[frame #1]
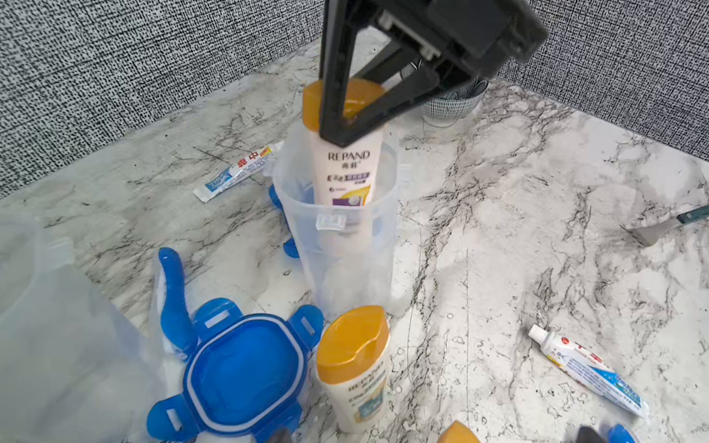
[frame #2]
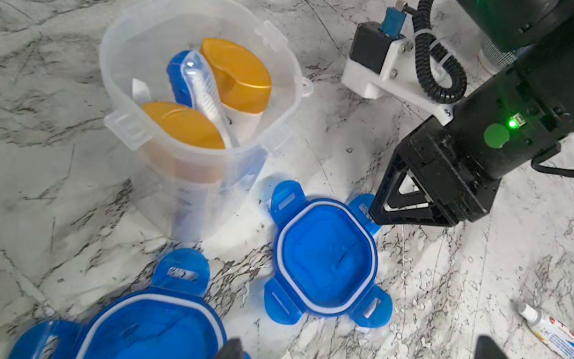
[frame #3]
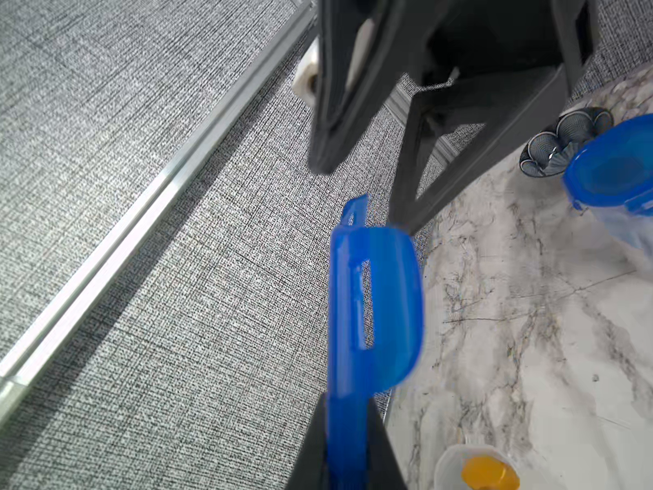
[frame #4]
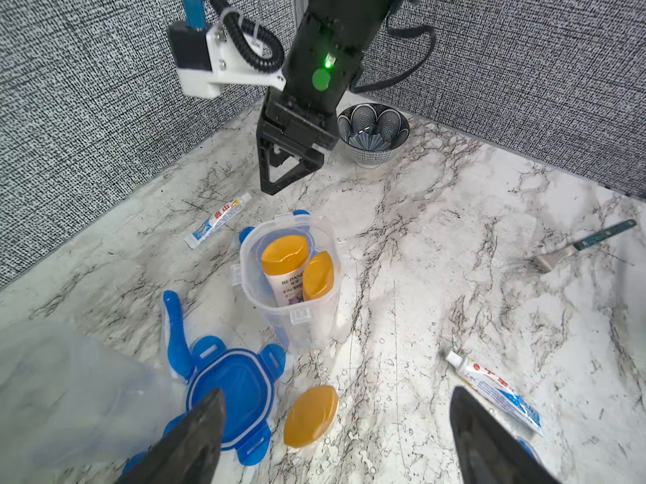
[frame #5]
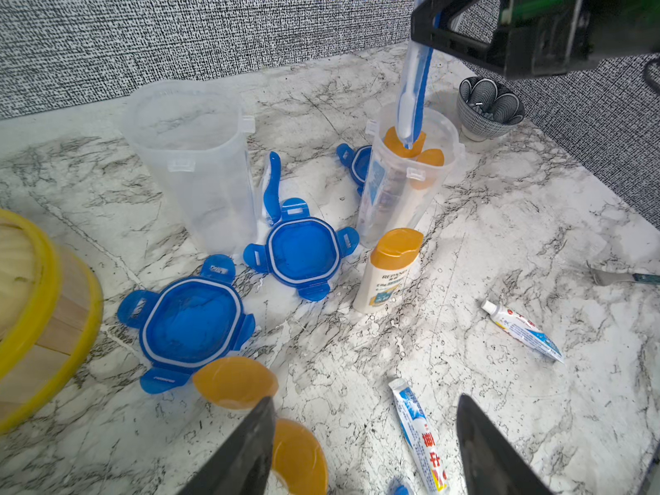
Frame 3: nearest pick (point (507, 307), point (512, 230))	point (507, 307)
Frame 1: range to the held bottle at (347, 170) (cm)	20.5
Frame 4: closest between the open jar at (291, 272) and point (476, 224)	open jar at (291, 272)
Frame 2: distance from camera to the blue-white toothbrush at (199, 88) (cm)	16.6
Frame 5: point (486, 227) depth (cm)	36.8
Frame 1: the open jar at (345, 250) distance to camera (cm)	22.6
